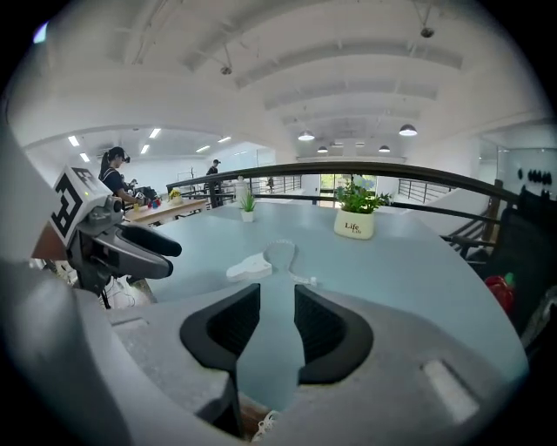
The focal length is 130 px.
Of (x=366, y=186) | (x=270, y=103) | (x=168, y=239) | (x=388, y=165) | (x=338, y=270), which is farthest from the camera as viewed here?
(x=270, y=103)

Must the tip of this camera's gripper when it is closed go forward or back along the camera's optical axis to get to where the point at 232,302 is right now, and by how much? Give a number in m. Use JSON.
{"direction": "back", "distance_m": 0.039}

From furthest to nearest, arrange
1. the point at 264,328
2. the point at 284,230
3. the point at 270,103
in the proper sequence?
the point at 270,103 → the point at 284,230 → the point at 264,328

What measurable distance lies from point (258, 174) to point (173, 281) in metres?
0.947

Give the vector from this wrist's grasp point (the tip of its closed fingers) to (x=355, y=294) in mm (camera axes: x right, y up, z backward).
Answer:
(138, -68, -73)

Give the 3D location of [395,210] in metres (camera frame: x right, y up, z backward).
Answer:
(0.723, 0.063, -0.631)

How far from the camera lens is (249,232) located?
0.453m

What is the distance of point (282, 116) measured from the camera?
4.145m

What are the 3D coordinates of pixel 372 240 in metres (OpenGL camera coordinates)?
(0.286, -0.060, -0.337)

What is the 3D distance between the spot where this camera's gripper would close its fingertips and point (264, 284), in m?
0.133

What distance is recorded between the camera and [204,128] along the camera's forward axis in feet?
8.030

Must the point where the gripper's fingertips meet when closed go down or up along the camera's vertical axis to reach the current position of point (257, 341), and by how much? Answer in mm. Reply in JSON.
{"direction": "down", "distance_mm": 94}

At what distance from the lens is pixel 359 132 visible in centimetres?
426.1

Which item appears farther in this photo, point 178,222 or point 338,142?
point 338,142

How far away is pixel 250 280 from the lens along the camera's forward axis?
0.232 meters

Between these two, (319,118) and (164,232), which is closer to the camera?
(164,232)

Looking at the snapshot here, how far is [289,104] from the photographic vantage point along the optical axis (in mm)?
3537

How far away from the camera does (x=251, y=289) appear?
9.3 cm

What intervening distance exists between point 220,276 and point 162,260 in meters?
0.134

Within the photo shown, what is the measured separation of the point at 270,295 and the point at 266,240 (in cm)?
19.7

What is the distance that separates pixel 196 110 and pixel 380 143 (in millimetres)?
6503

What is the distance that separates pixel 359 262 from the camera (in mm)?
255

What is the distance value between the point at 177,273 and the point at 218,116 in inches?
148.16

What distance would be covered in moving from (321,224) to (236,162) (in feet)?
18.945

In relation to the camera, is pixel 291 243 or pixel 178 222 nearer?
pixel 291 243

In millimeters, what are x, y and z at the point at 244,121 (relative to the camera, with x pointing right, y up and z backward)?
(-904, 2947, -3321)

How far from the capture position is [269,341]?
127mm
